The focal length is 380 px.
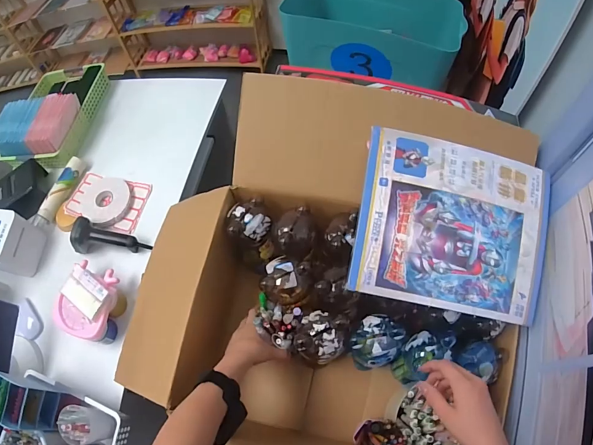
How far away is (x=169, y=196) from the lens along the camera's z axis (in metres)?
0.81

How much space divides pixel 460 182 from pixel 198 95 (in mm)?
698

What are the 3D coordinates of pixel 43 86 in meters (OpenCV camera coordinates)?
(-0.763, -0.466, 0.933)

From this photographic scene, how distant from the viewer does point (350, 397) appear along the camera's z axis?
622 mm

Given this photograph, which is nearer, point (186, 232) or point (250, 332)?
point (250, 332)

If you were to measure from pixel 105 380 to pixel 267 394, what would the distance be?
12.93 inches

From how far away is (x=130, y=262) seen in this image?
74.1 centimetres

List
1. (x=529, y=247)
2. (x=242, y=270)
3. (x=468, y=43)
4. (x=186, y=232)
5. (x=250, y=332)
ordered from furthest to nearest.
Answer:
(x=468, y=43)
(x=242, y=270)
(x=186, y=232)
(x=250, y=332)
(x=529, y=247)

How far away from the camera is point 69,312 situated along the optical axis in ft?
2.09

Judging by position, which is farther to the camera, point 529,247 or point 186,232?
point 186,232

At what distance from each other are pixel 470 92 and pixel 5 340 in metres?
1.20

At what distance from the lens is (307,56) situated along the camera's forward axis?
33.04 inches

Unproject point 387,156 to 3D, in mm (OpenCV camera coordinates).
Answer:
(123, -93, 504)

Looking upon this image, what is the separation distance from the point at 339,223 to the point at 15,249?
0.68m

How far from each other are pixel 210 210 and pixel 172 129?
0.39 metres

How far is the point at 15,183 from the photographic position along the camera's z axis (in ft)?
2.46

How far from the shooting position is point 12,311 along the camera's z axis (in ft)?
1.86

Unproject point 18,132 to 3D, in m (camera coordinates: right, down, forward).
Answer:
(-0.686, -0.264, 0.751)

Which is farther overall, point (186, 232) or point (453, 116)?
point (186, 232)

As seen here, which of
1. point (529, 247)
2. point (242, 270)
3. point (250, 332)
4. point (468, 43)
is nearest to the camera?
point (529, 247)

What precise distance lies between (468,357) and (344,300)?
8.52 inches

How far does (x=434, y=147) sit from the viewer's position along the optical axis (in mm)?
500

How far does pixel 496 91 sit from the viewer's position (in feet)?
2.34
